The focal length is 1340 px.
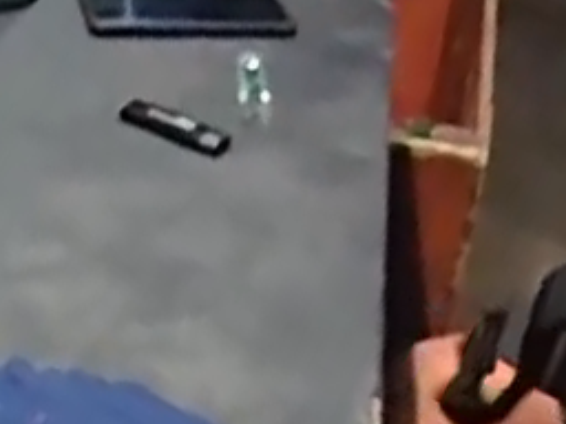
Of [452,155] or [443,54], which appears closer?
[452,155]

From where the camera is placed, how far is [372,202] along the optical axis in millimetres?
862

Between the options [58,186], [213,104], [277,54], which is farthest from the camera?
[277,54]

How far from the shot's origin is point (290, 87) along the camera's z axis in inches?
38.38

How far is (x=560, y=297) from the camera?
74.3cm

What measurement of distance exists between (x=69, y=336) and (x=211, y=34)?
40.4cm

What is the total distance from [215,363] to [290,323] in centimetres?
6.4

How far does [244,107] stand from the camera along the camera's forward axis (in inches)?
36.92

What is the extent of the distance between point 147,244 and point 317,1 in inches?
15.63

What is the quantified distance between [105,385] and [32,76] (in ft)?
1.102

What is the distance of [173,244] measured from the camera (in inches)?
30.81

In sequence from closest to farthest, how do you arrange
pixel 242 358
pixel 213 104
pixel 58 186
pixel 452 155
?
pixel 242 358
pixel 58 186
pixel 213 104
pixel 452 155

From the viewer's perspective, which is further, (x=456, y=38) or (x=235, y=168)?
(x=456, y=38)

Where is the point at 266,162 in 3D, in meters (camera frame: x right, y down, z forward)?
(-0.011, -0.033, 0.880)

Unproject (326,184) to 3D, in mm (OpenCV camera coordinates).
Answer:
(28, -18, 869)

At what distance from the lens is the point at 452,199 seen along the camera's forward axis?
131.8 cm

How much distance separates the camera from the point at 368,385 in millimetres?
677

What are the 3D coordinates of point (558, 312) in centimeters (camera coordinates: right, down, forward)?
(15.3, 5.6, 75.1)

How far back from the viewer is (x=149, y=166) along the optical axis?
0.868 m

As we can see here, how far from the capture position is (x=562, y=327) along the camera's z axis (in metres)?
0.764

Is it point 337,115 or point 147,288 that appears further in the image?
point 337,115

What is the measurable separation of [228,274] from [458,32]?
108.0cm

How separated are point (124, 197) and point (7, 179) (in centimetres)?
7.3
